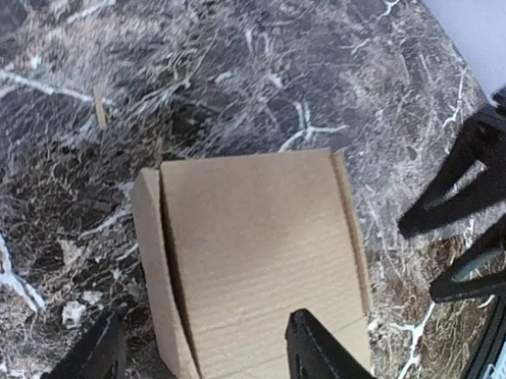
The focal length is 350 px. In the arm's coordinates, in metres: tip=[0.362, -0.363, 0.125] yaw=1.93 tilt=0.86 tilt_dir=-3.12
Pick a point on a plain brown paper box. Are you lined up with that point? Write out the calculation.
Plain brown paper box: at (249, 240)
Spot straight below the gripper: (165, 311)
Gap right in the image ~ 0.039 m
Gap up in the image ~ 0.032 m
Image right, in the arm's axes = (cos(yaw), sin(yaw)) = (cos(1.93), sin(1.93)) = (-0.352, 0.936)
Image up, in the arm's axes = (-sin(yaw), cos(yaw)) = (-0.936, -0.352)
Move = gap right * image right + gap up * image up = 0.039 * (-0.352, 0.936) + 0.032 * (-0.936, -0.352) = (-0.044, 0.025) m
New position = tip + move = (0.362, -0.363) + (-0.044, 0.025) = (0.318, -0.338) m
Distance to move = sqrt((-0.044)**2 + 0.025**2) = 0.051 m
Lined up (within 0.02 m)? 0.051 >= 0.02, so no
